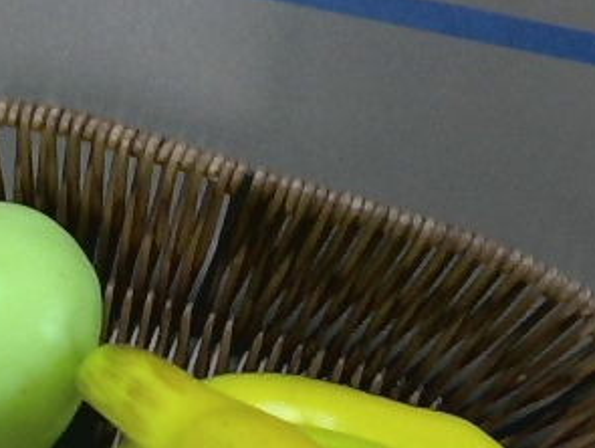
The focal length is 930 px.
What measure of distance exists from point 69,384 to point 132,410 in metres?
0.039

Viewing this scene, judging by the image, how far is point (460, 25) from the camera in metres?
0.293

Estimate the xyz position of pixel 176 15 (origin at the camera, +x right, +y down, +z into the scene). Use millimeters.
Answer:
(-37, -63, 280)

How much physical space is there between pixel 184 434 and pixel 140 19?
16.1 cm

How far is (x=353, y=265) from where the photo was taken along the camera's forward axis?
0.240m

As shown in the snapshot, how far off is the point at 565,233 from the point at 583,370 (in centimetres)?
5.6

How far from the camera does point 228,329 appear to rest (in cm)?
25.4

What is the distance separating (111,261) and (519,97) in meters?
0.132

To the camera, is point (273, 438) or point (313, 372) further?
point (313, 372)

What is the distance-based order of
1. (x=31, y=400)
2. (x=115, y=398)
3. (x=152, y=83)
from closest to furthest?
(x=115, y=398), (x=31, y=400), (x=152, y=83)

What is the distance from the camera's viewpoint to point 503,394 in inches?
10.04

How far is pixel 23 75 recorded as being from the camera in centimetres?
26.9

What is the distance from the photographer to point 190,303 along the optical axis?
0.833 feet

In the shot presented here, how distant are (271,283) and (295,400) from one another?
0.145 feet

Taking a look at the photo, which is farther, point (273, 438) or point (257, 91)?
point (257, 91)

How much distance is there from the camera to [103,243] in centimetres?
24.5

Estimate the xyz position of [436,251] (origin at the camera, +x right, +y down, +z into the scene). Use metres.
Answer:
(0.033, 0.007, 0.234)

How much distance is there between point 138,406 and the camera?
166 millimetres

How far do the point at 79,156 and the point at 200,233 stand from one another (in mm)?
37

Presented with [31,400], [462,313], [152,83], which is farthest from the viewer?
[152,83]

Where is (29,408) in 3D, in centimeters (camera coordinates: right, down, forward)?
(-5.8, 4.0, 19.5)

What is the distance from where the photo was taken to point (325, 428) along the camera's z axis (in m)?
0.206
